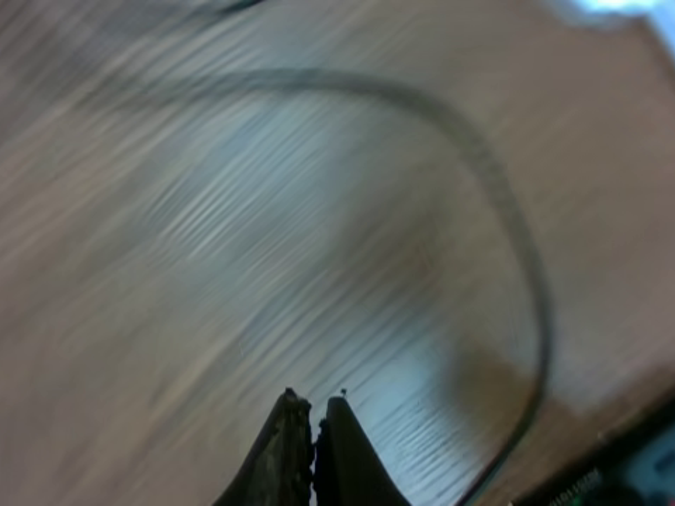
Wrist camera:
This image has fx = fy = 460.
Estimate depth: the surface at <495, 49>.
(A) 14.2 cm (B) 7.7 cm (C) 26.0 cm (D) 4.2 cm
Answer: C
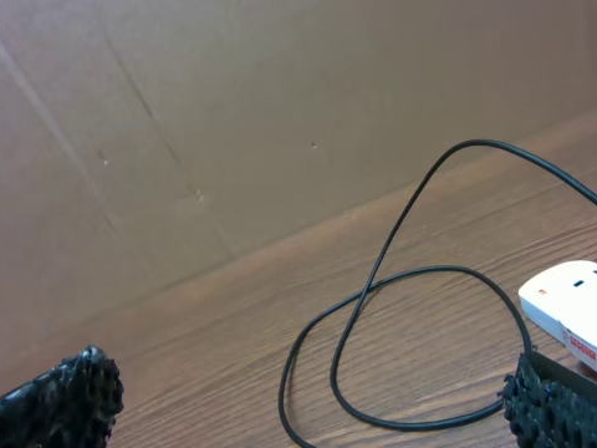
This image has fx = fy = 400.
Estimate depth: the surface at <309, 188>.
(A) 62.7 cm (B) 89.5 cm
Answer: A
